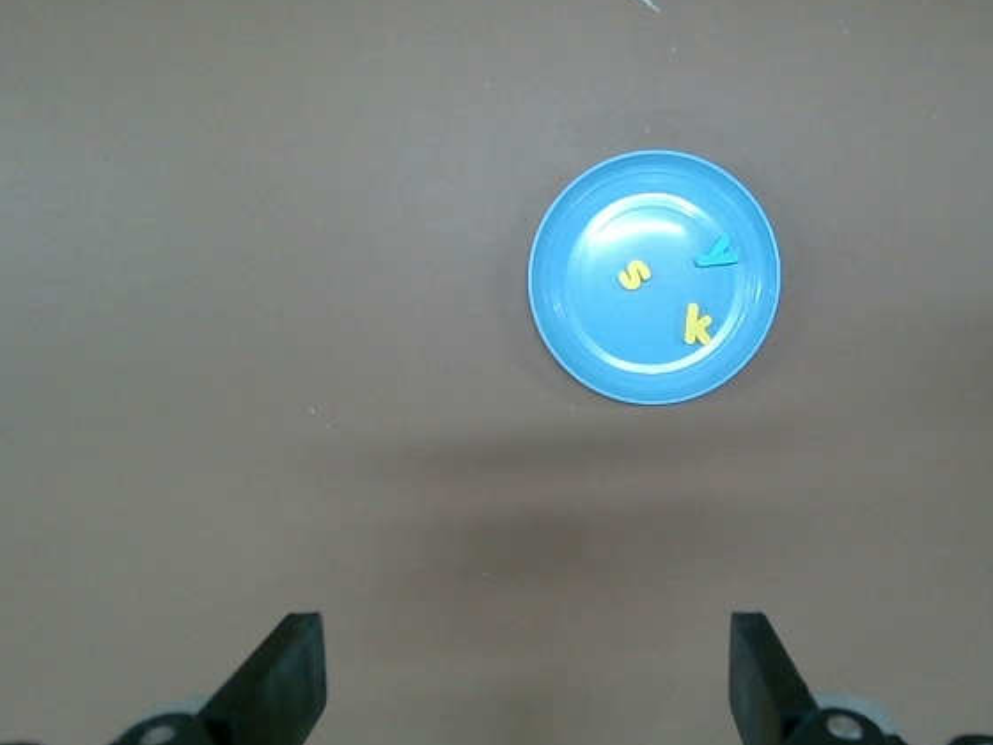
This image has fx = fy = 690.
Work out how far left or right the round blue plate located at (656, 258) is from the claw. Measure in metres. right by 0.077
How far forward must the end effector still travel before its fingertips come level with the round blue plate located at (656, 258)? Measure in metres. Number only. 0.398
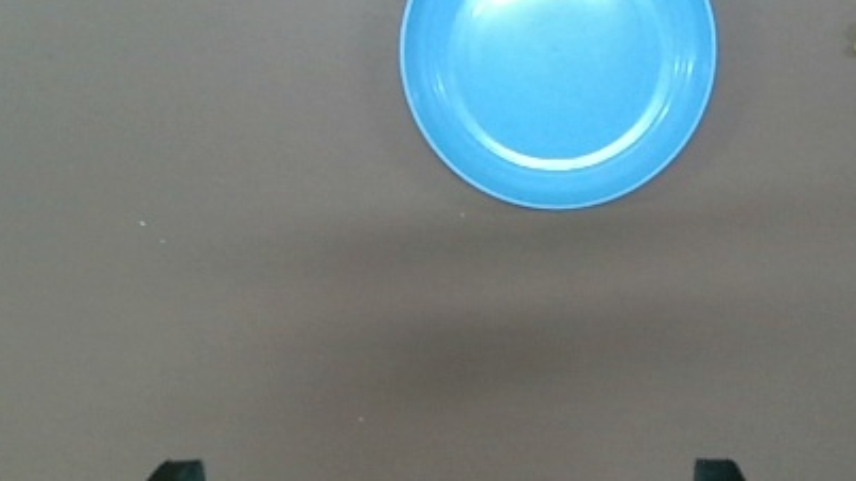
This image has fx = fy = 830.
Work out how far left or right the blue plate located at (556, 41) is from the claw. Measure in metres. right by 0.043
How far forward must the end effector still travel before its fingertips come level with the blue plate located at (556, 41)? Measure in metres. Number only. 0.376
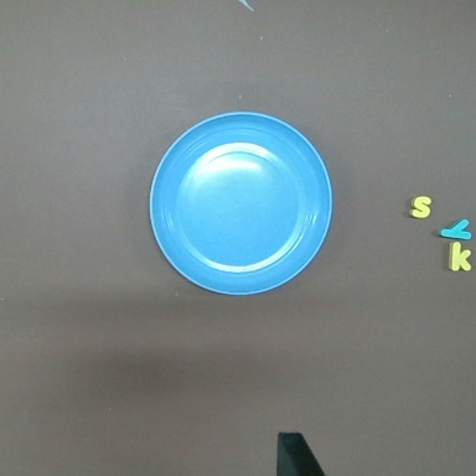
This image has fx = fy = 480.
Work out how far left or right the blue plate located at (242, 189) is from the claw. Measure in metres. right by 0.093
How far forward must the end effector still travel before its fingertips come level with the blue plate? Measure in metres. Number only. 0.380
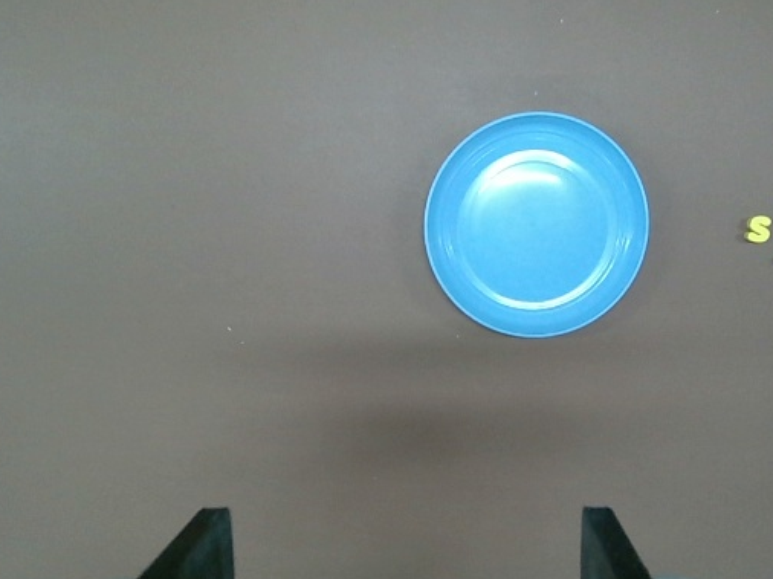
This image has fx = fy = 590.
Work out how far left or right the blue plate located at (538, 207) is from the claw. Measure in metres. right by 0.093
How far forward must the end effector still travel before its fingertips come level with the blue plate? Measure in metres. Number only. 0.380
